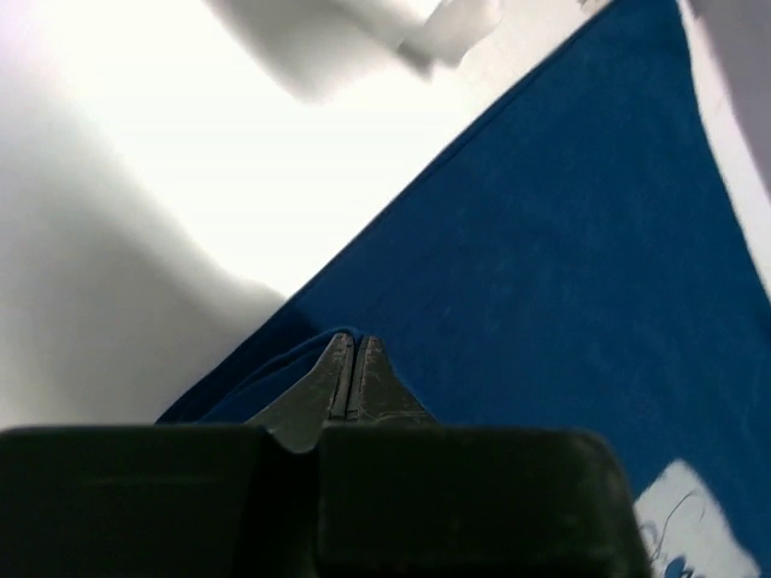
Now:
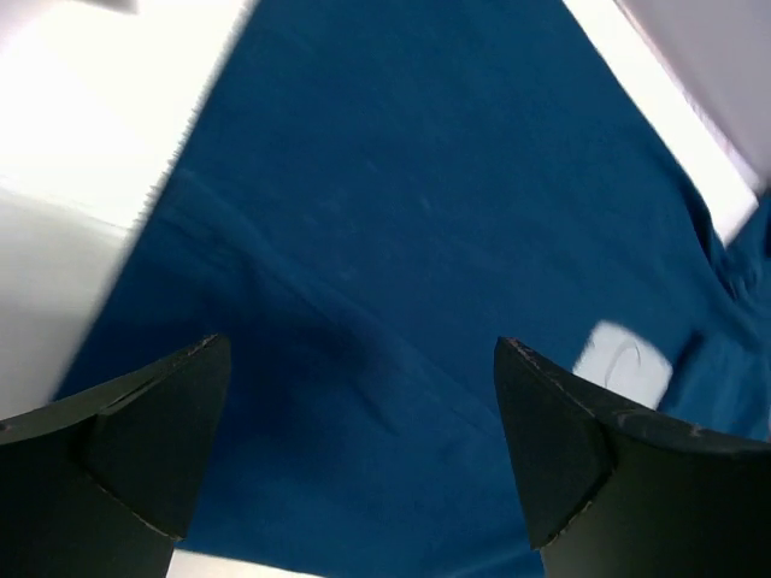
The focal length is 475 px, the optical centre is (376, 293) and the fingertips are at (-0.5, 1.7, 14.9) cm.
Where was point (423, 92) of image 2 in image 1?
[593, 205]
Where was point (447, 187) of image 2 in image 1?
[588, 285]
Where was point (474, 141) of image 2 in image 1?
[620, 257]
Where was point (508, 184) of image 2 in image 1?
[636, 303]
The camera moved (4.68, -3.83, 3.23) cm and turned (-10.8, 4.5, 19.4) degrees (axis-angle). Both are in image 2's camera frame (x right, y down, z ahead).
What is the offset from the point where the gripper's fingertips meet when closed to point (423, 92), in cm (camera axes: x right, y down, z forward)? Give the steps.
In image 1: (593, 205)
Lens distortion: small
With the camera's turn undone = (593, 205) rotated by (10.8, -4.5, -19.4) degrees = (505, 48)
Shift in x = 505 - 423 = 82 px
Pixels from centre = 505 - 376 = 129 px
Depth = (focal length * move right - pixels from centre * move ahead) / shift = (475 * 4.68 - 129 * 3.23) / 82 = (2223 - 416.67) / 82 = 1806.33 / 82 = 22.0 cm
Right of the camera = (x - centre x) * depth / focal length = (423 - 376) * 22.0 / 475 = 2.2 cm
Down from the camera = (y - centre y) * depth / focal length = (92 - 293) * 22.0 / 475 = -9.3 cm
From the fingertips = (right, down, depth) - fingertips = (2.2, -9.3, 22.0) - (-0.5, 1.7, 14.9) = (2.7, -11.0, 7.1) cm
Between the fingers? no
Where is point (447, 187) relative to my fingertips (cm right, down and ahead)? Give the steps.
In image 1: (588, 285)
Lens distortion: small
With the camera's turn undone = (588, 285) rotated by (10.8, -4.5, -19.4) degrees = (522, 133)
Shift in x = 522 - 447 = 75 px
Pixels from centre = 522 - 376 = 146 px
Depth = (focal length * move right - pixels from centre * move ahead) / shift = (475 * 4.68 - 146 * 3.23) / 75 = (2223 - 471.58) / 75 = 1751.42 / 75 = 23.4 cm
Right of the camera = (x - centre x) * depth / focal length = (447 - 376) * 23.4 / 475 = 3.5 cm
Down from the camera = (y - centre y) * depth / focal length = (187 - 293) * 23.4 / 475 = -5.2 cm
From the fingertips = (right, down, depth) - fingertips = (3.5, -5.2, 23.4) - (-0.5, 1.7, 14.9) = (4.0, -6.9, 8.5) cm
Between the fingers? no
